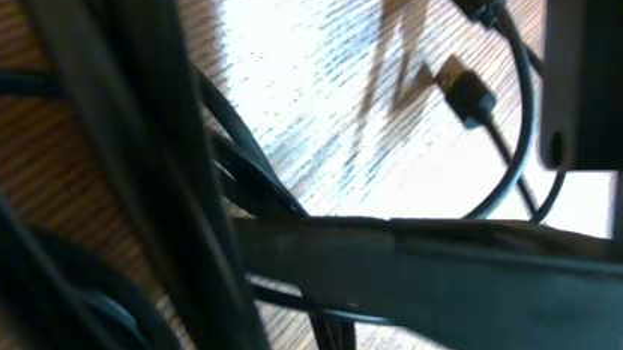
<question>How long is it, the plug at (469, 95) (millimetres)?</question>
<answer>roughly 27 mm</answer>
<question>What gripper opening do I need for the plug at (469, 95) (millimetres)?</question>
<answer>roughly 15 mm</answer>
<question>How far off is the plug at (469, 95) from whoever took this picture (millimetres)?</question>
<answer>roughly 187 mm</answer>
